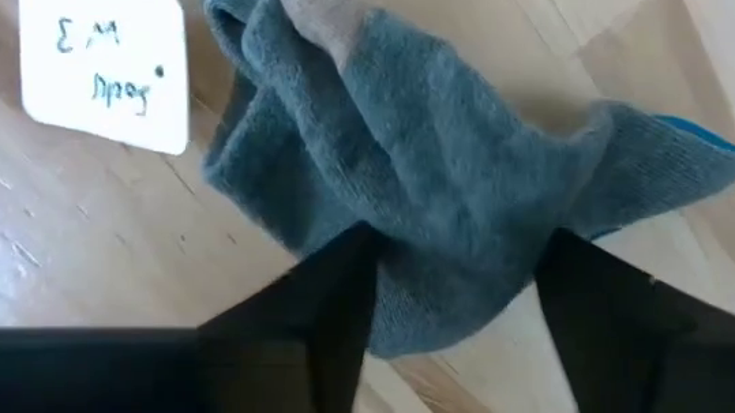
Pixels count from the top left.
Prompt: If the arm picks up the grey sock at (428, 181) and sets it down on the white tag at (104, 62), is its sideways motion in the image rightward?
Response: no

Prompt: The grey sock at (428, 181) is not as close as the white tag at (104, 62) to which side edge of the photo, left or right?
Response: left

